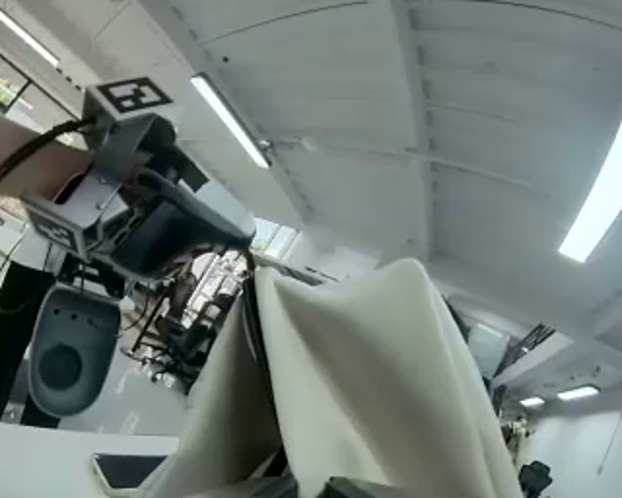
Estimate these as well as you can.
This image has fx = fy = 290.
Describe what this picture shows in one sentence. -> A tilted wrist-level view shows a piece of cream-coloured material near the gripper, with another dark device carrying square black-and-white markers on the left and a white-ceilinged room behind.
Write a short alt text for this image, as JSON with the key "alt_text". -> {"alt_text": "Cream-coloured material in front of a gripper camera, with a dark marker-tagged device to the left in a bright indoor space"}
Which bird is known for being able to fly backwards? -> The hummingbird
Which of the dark phone near (129, 471) or the spot at pixel (560, 380) is the shorter distance from the camera? -> The dark phone near (129, 471).
Given the spot at pixel (278, 121) and the spot at pixel (325, 191), return the one closer to the camera. -> The spot at pixel (278, 121).
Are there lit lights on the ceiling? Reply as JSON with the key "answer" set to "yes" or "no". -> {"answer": "yes"}
